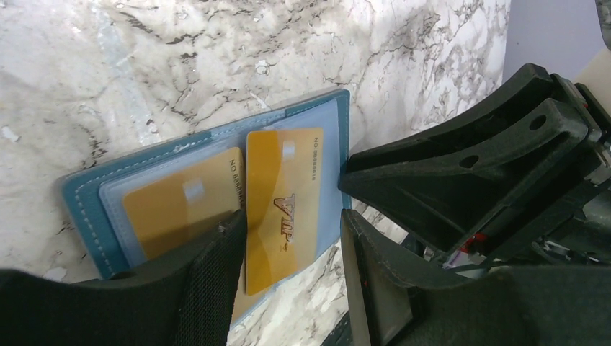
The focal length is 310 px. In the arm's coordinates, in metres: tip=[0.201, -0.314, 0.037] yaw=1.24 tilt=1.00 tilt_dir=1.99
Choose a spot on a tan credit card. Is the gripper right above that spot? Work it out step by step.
Tan credit card: at (285, 151)
Spot straight below the gripper: (270, 207)
Error right in the image ~ 0.010 m
Error up in the image ~ 0.028 m
Image right, in the arm's axes = (cos(yaw), sin(yaw)) = (cos(1.24), sin(1.24)) = (0.325, 0.946)
Image up, in the arm's axes = (-sin(yaw), cos(yaw)) = (-0.946, 0.325)
Move = error right * image right + error up * image up = 0.010 * (0.325, 0.946) + 0.028 * (-0.946, 0.325) = (-0.023, 0.019) m
New position = tip + move = (0.201, -0.314) + (-0.023, 0.019) = (0.178, -0.295) m
Distance to move = sqrt((-0.023)**2 + 0.019**2) = 0.030 m
Lined up (within 0.02 m)? 0.030 >= 0.02, so no
